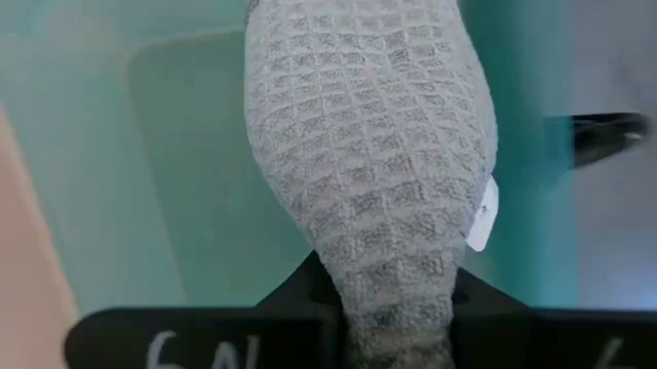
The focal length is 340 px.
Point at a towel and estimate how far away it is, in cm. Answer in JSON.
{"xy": [373, 136], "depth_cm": 7.7}
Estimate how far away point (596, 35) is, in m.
0.178
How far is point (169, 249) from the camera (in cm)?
17.6
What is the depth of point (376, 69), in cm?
8.6
